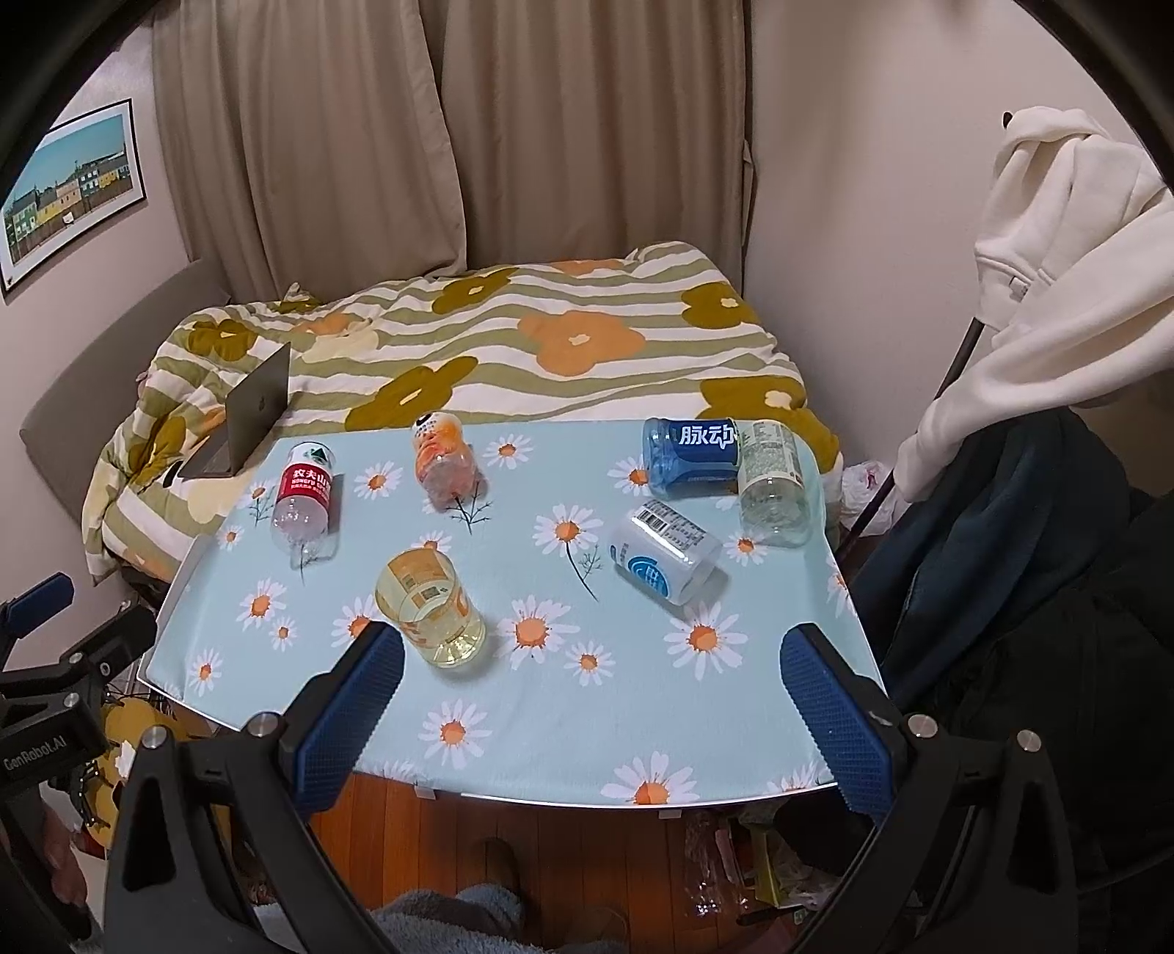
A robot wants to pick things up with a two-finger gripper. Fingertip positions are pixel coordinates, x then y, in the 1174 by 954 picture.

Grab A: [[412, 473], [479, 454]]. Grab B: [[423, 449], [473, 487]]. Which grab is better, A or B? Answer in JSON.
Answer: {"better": "A", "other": "finger_hits_object"}

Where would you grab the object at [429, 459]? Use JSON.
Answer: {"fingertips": [[411, 468], [475, 445]]}

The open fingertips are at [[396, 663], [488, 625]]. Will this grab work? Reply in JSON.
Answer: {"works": false, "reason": "slips"}

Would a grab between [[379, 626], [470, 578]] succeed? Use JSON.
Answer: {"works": true}

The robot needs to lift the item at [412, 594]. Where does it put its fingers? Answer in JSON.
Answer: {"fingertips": [[379, 633], [473, 570]]}

